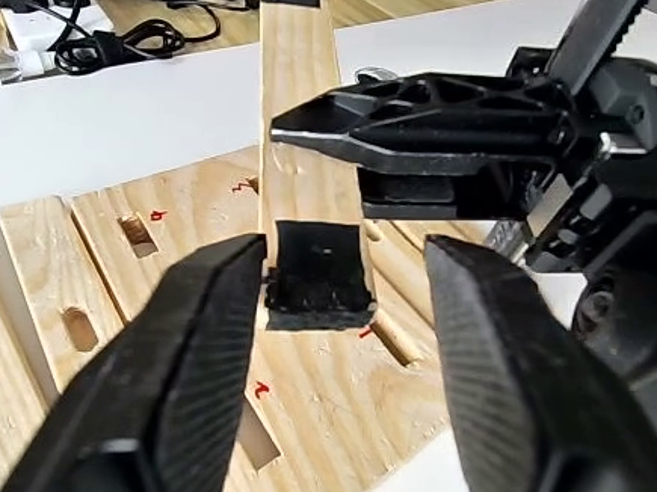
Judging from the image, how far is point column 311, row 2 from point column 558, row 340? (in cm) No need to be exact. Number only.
17
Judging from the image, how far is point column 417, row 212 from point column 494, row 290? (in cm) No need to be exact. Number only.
9
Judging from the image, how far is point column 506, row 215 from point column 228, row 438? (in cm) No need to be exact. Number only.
11
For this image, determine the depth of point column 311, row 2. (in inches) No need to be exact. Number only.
7
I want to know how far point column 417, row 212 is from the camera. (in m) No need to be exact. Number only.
0.16
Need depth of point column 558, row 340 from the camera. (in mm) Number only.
63
